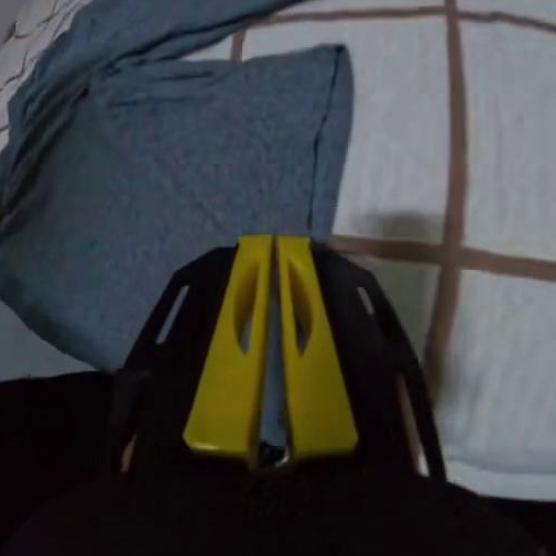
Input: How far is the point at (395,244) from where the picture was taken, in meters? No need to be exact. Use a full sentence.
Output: From the lens, the point at (395,244) is about 0.21 m away.
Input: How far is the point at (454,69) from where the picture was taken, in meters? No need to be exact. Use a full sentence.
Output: From the lens, the point at (454,69) is about 0.19 m away.
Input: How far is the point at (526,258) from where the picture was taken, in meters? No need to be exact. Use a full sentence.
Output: From the lens, the point at (526,258) is about 0.17 m away.
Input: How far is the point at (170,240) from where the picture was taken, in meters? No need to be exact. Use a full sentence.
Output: From the lens, the point at (170,240) is about 0.28 m away.
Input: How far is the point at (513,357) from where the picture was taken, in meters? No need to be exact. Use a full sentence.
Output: From the lens, the point at (513,357) is about 0.17 m away.
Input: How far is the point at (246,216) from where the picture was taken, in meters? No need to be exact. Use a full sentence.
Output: From the lens, the point at (246,216) is about 0.25 m away.
